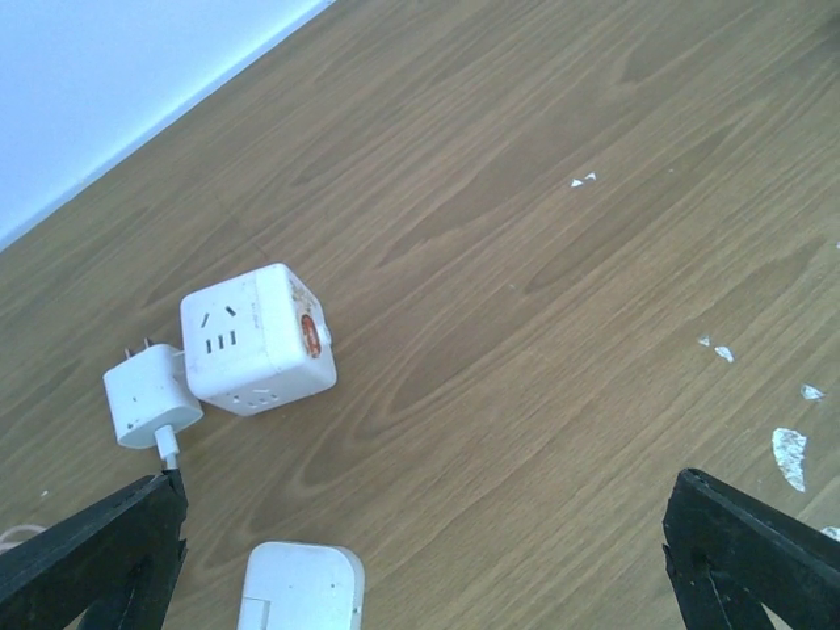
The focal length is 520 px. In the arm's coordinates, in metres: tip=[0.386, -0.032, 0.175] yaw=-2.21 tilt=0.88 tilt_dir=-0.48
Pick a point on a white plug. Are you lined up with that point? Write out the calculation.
White plug: at (257, 353)
Where the gripper would land if lowered straight down: (489, 531)
Error right in the image ≈ -0.097 m
Error up in the image ≈ 0.076 m
Image right, in the arm's axes = (cos(yaw), sin(yaw)) = (cos(-2.21), sin(-2.21)) = (-0.597, -0.803)
Image up, in the arm's axes = (-sin(yaw), cos(yaw)) = (0.803, -0.597)
Move = error right × image right + error up × image up = -0.097 × (-0.597, -0.803) + 0.076 × (0.803, -0.597) = (0.119, 0.033) m
Target = tip + move = (0.386, -0.032) + (0.119, 0.033) = (0.505, 0.001) m
Length of the move = √(0.119² + 0.033²) = 0.123 m
Lined up (within 0.02 m)? 0.123 ≥ 0.02, so no
